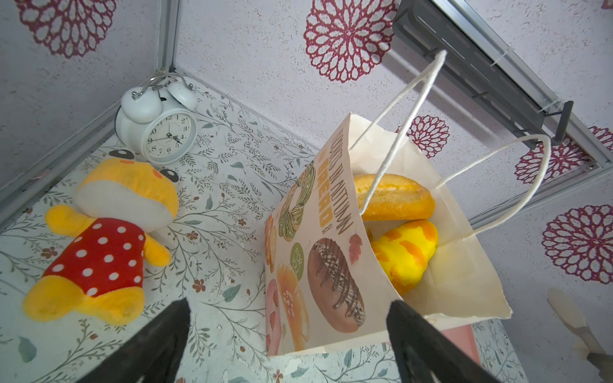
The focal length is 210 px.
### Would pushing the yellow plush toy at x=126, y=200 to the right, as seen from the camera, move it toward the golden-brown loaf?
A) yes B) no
A) yes

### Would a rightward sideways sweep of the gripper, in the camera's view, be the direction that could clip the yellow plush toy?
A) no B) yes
A) no

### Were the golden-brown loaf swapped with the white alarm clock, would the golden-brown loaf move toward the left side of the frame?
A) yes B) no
A) yes

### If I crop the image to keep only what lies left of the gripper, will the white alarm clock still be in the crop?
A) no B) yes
B) yes

